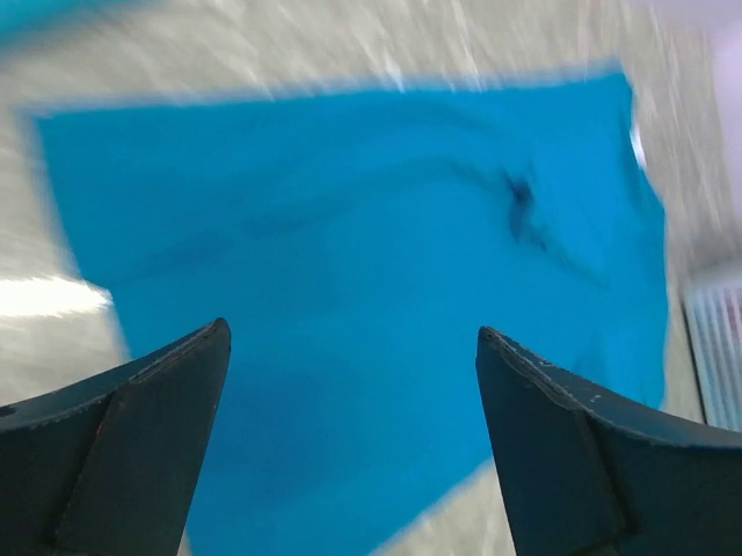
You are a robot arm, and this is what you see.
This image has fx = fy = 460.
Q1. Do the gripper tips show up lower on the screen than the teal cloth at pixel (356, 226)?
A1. yes

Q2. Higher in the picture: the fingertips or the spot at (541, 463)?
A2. the fingertips

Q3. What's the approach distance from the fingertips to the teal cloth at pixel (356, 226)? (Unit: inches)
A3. 7.0 inches

